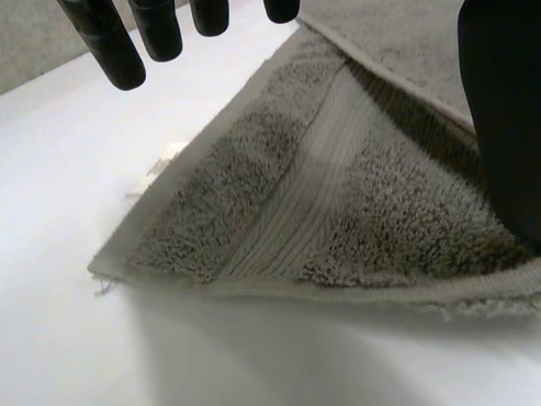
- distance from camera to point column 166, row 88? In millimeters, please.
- It's roughly 395 mm from the lens.
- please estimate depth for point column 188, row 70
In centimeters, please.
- Somewhere near 40.7 cm.
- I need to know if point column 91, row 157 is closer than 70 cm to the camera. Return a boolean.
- True
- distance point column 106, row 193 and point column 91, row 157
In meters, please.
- They're about 0.064 m apart.
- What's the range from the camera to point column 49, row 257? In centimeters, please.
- It's 26.0 cm away.
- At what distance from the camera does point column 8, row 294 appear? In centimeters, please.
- That's 24.6 cm.
